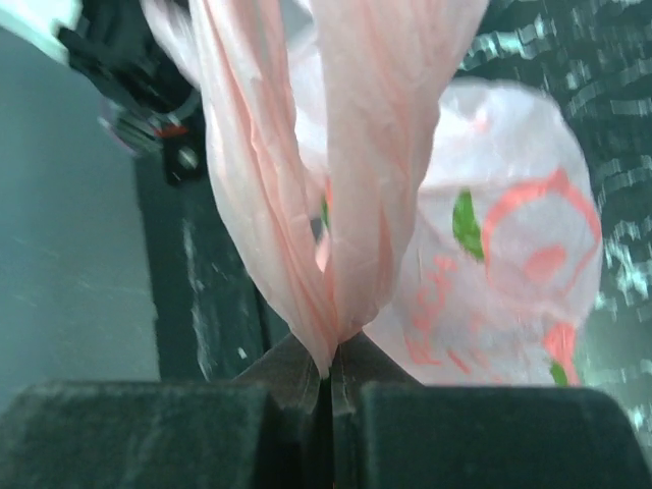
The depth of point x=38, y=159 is 56.7 centimeters.
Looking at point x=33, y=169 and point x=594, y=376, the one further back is point x=33, y=169.
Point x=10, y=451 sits 3.2 centimeters from the camera.
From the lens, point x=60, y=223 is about 53.3 centimeters away.
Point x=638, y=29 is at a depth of 34.4 centimeters.
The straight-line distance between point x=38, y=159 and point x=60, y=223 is 10.3 centimeters.
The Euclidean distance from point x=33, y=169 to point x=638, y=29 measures 66.6 centimeters.
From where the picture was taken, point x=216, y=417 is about 3.3 centimeters away.
